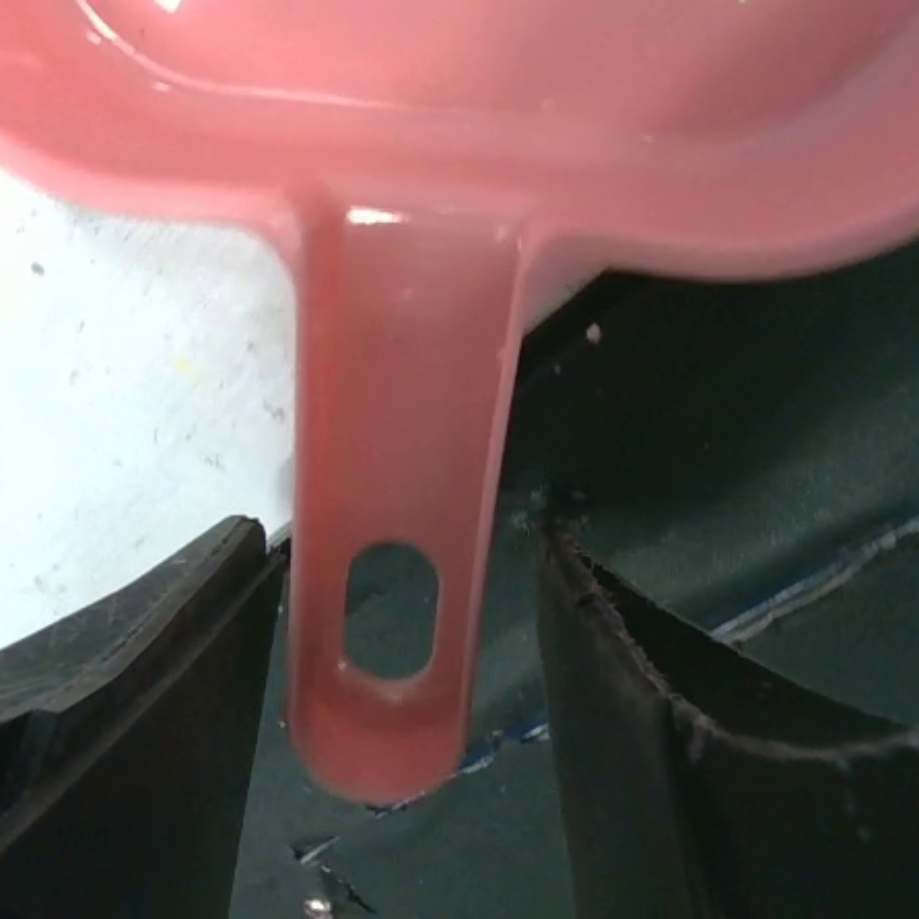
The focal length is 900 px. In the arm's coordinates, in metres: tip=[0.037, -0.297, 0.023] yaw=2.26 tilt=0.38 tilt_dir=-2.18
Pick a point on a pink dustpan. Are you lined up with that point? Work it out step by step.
Pink dustpan: at (485, 110)
Where the gripper would land: (406, 497)
Error right in the image ≈ 0.012 m
Error up in the image ≈ 0.067 m
Image right, in the arm's axes = (cos(yaw), sin(yaw)) = (cos(2.26), sin(2.26)) = (-0.636, 0.772)
Image up, in the arm's axes = (-sin(yaw), cos(yaw)) = (-0.772, -0.636)
Move = error right × image right + error up × image up = 0.012 × (-0.636, 0.772) + 0.067 × (-0.772, -0.636) = (-0.059, -0.033) m
Goal = tip + move = (0.037, -0.297) + (-0.059, -0.033) = (-0.022, -0.330) m
Length of the move = √((-0.059)² + (-0.033)²) = 0.068 m
Lined up (within 0.02 m)? 0.068 ≥ 0.02, so no
